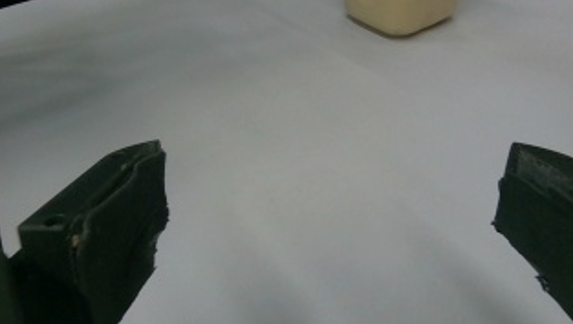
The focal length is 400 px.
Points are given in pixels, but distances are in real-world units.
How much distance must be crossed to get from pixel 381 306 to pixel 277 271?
4.9cm

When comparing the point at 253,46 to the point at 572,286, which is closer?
the point at 572,286

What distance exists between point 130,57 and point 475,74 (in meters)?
0.285

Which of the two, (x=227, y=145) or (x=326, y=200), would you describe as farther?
(x=227, y=145)

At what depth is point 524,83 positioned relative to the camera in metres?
0.274

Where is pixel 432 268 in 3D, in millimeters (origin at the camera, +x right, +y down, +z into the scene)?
(67, 48, 183)

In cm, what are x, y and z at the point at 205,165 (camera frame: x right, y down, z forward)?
(-4.9, 0.2, 24.4)

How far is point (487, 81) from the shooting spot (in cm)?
27.9

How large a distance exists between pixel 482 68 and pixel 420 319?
204 mm

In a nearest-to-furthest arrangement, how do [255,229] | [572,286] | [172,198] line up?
[572,286], [255,229], [172,198]

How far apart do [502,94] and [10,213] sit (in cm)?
31.9

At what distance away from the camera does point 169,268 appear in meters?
0.196

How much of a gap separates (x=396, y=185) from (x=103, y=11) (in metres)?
0.379

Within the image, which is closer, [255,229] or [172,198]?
[255,229]

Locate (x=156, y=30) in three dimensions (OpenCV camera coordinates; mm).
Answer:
(-128, -130, 385)

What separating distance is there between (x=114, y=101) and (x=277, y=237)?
0.182m

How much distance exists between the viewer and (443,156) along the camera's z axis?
0.759ft

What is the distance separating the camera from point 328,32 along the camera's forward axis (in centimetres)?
35.1

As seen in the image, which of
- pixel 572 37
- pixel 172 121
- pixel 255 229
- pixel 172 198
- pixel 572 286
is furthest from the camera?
pixel 572 37

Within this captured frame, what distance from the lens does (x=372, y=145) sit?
0.243 metres

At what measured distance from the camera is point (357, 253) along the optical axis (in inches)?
7.57

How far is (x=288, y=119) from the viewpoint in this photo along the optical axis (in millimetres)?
268

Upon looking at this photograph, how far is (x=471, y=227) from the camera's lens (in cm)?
19.6
